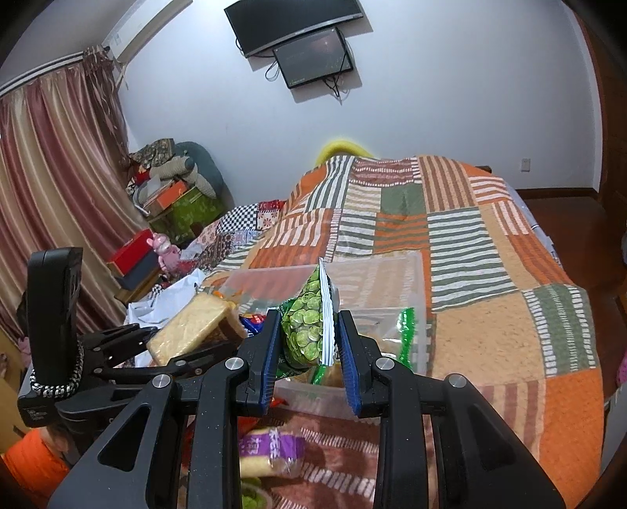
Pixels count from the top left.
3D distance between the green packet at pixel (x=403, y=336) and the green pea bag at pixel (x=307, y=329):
11.1 cm.
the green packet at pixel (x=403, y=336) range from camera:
17.8 cm.
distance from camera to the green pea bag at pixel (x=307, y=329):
10.6 cm.
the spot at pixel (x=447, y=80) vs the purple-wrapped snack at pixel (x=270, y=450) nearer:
The purple-wrapped snack at pixel (x=270, y=450).
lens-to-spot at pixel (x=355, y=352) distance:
8.2 cm.
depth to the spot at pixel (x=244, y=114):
135.2 cm.
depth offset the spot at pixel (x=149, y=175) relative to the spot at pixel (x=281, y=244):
96.2 cm.
